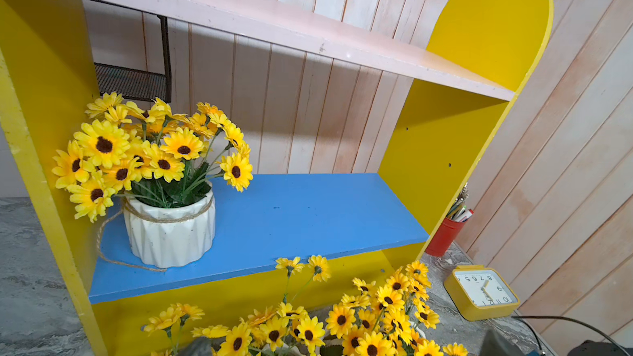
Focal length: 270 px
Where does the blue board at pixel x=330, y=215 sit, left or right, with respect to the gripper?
left
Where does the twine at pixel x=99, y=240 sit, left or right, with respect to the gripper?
left
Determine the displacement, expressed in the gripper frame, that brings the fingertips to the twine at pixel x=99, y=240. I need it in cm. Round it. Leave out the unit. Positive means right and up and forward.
-26, -8, 17
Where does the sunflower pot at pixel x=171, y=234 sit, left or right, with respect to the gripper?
left
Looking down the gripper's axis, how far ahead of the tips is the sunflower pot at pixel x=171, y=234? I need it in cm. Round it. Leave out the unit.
18
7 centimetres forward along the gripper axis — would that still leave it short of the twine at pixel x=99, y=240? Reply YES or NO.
YES
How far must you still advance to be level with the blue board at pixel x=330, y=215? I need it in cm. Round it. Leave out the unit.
34
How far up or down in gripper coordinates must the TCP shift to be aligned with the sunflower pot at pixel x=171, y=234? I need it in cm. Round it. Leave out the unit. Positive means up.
-8
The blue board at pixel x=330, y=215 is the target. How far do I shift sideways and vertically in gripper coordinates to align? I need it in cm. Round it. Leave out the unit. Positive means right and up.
-3, -16
